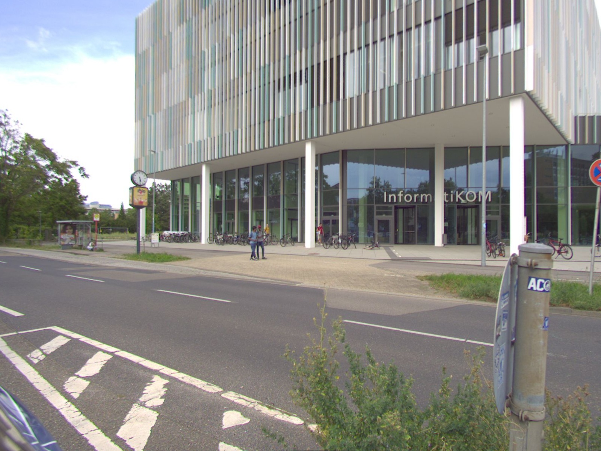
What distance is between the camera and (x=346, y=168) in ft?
103

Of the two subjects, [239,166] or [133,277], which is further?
[239,166]

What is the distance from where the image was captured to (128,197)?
78.0 feet

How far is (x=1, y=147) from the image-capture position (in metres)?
48.8

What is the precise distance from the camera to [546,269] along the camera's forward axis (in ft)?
45.0

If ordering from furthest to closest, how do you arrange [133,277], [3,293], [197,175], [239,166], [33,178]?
[33,178] → [197,175] → [239,166] → [133,277] → [3,293]

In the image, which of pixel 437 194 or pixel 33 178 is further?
pixel 33 178

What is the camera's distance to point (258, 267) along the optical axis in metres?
16.9

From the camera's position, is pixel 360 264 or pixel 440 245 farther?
pixel 440 245

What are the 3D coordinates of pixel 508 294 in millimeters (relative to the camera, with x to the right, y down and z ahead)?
(4660, 1510, 8206)

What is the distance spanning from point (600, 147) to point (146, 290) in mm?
33679

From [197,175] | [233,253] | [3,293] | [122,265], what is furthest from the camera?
[197,175]

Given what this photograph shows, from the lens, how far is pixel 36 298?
9.09 meters

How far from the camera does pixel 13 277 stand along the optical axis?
13.9 meters

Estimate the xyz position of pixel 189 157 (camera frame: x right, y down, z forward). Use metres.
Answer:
(-11.50, -6.86, 39.40)

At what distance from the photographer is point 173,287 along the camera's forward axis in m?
11.1

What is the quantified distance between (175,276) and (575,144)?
30.9 m

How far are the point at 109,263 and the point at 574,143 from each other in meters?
34.0

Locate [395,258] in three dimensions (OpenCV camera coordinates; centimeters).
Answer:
(503, 169, 1957)

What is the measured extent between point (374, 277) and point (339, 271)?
2022 millimetres

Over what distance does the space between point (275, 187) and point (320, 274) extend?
207 feet

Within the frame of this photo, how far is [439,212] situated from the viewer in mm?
28690

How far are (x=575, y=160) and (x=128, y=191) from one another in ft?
107
